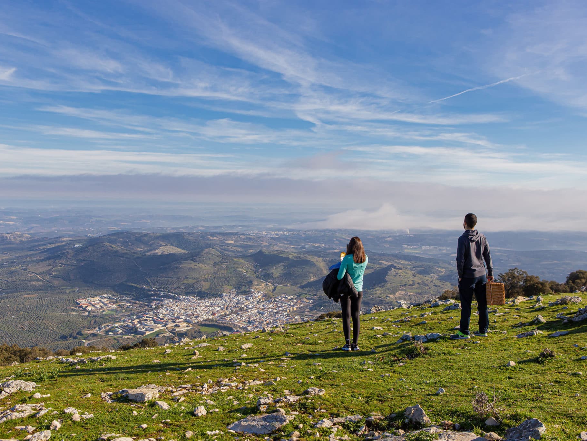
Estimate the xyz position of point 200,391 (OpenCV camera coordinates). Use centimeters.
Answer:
(-253, 464, 870)

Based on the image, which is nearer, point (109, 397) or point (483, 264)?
point (109, 397)

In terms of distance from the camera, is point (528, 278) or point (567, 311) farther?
point (528, 278)

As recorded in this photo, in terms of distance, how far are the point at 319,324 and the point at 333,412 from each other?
47.5 feet

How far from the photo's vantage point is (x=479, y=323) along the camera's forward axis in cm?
1301

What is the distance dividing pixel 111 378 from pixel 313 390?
7.09 metres

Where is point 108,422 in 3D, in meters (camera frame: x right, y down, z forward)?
(-3.82, 4.16, 6.63)

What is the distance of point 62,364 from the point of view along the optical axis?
13.4 metres

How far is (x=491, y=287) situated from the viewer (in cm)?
1225

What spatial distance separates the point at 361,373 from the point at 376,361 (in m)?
1.18

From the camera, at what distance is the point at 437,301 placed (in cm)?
2446

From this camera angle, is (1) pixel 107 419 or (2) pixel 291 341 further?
(2) pixel 291 341

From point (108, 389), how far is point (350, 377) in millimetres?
6817

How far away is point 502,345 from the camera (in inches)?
448

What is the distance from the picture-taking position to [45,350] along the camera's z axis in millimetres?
21574

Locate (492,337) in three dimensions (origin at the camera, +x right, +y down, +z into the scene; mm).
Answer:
(7888, 4660, 12568)

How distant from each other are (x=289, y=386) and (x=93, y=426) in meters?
4.55

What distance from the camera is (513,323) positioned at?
14717mm

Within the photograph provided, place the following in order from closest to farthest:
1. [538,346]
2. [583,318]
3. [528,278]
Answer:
[538,346] < [583,318] < [528,278]

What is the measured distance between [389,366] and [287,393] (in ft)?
12.5

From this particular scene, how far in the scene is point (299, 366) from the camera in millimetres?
10786

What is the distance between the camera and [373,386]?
8.51 metres

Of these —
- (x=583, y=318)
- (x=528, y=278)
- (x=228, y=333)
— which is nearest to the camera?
(x=583, y=318)
